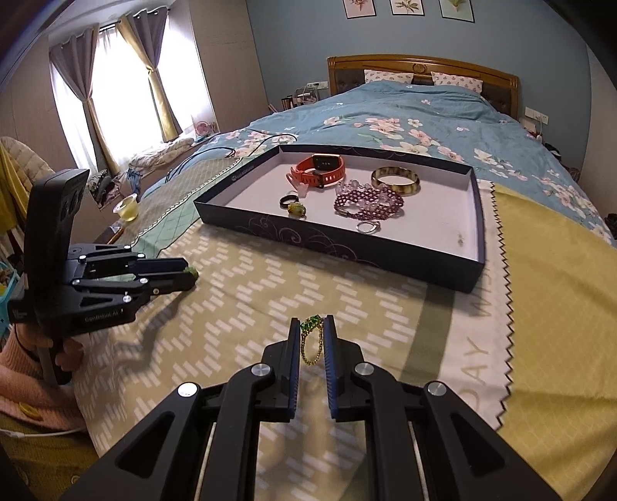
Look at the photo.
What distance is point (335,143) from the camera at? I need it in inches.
About 21.1 in

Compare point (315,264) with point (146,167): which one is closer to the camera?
Point (315,264)

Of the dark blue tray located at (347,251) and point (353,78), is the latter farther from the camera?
Yes

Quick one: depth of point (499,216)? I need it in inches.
About 7.9 in

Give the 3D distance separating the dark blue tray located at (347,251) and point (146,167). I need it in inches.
About 88.8 in

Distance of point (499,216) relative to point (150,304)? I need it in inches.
About 14.9 in

